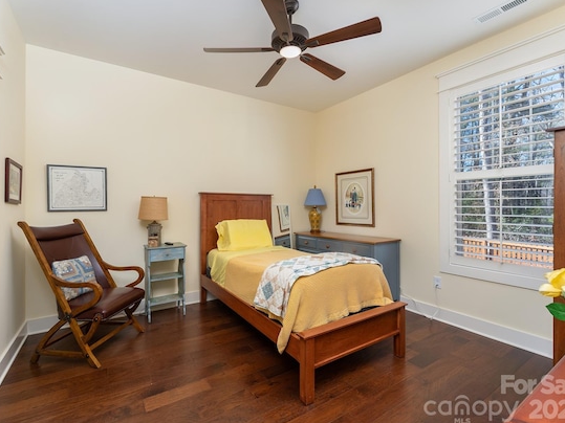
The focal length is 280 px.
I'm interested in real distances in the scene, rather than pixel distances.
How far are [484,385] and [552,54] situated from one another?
2.59 metres

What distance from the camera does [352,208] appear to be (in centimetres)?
407

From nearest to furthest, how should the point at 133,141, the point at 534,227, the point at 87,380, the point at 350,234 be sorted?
1. the point at 87,380
2. the point at 534,227
3. the point at 133,141
4. the point at 350,234

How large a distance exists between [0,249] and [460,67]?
13.9 feet

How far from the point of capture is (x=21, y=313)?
248 cm

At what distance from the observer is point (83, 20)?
2346mm

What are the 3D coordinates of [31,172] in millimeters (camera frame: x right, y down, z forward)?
(-2425, -380, 2664)

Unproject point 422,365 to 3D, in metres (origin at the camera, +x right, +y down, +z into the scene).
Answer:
(1.07, 1.18, 2.19)

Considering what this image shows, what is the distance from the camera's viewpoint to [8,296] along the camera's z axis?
2.15 metres

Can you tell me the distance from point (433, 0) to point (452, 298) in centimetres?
269

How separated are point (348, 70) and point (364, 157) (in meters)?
1.14

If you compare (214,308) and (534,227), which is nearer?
(534,227)

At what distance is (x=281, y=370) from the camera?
212cm

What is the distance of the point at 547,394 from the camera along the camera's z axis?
716 millimetres

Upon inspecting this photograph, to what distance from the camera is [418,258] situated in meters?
3.28

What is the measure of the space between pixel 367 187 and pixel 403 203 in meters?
0.56

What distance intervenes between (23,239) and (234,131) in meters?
2.58

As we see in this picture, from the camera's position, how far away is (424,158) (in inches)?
127

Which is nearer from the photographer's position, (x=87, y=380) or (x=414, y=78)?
(x=87, y=380)

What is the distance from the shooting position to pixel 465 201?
113 inches

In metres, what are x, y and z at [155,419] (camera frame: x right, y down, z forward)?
(-0.73, 1.20, 1.61)

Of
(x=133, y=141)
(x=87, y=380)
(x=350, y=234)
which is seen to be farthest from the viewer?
(x=350, y=234)

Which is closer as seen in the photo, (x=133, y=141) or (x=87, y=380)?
(x=87, y=380)
